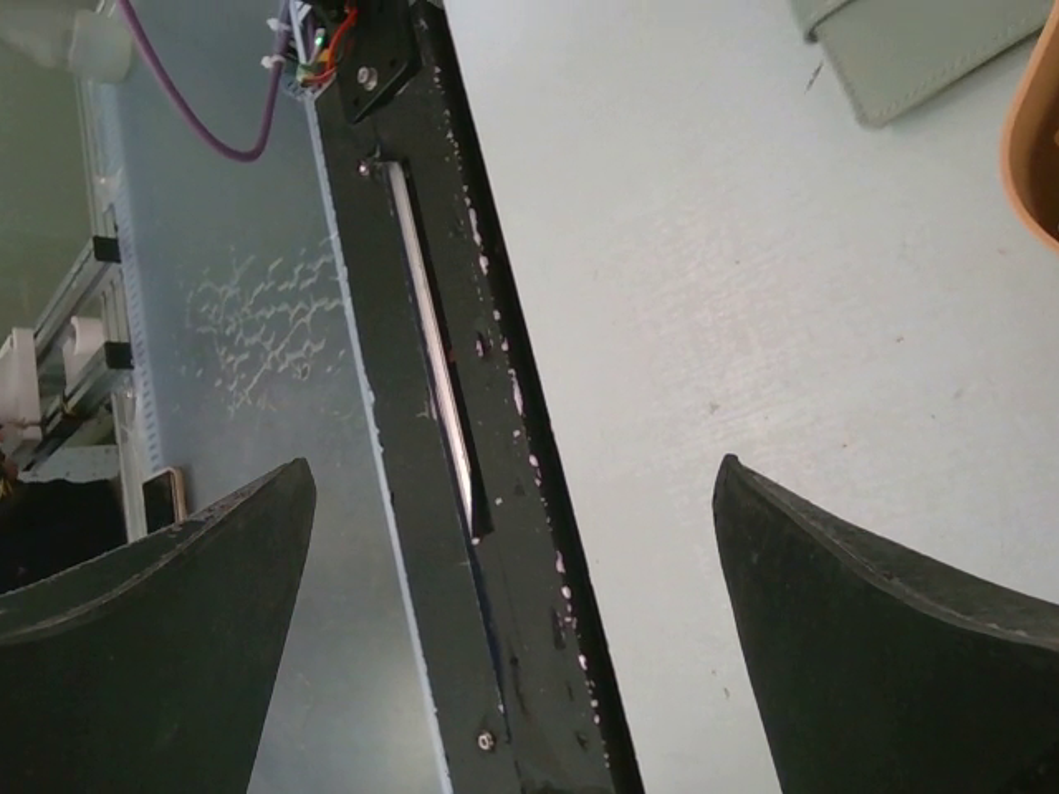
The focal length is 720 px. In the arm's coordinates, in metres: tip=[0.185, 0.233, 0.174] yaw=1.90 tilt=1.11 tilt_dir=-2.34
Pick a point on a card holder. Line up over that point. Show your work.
Card holder: pixel (1056, 91)
Spot straight below the gripper: (806, 451)
Offset right in the picture ≈ 0.083 m
Offset up in the picture ≈ 0.103 m
Picture right, in the arm's axes = (cos(yaw), sin(yaw)) = (cos(1.90), sin(1.90)) = (-0.323, 0.946)
Picture up, in the arm's axes = (-sin(yaw), cos(yaw)) = (-0.946, -0.323)
Move = offset right * picture right + offset up * picture up = 0.083 * (-0.323, 0.946) + 0.103 * (-0.946, -0.323) = (-0.124, 0.045) m
Goal = tip + move = (0.185, 0.233) + (-0.124, 0.045) = (0.061, 0.278) m
Length of the move = sqrt((-0.124)^2 + 0.045^2) = 0.132 m
Lined up to begin with (within 0.02 m)? 0.132 >= 0.02, so no
